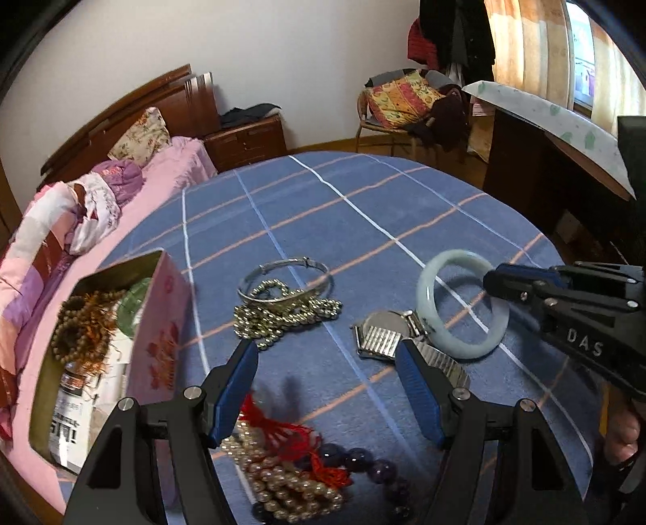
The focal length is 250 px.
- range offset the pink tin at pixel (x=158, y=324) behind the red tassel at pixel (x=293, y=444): 4.4 centimetres
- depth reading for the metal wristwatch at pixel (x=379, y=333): 14.8 centimetres
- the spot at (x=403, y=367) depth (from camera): 10.2 centimetres
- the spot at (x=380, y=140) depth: 181.3 centimetres
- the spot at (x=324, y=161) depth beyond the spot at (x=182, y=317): 15.6 centimetres
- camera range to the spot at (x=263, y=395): 13.9 centimetres
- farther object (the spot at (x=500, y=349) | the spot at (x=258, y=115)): the spot at (x=258, y=115)
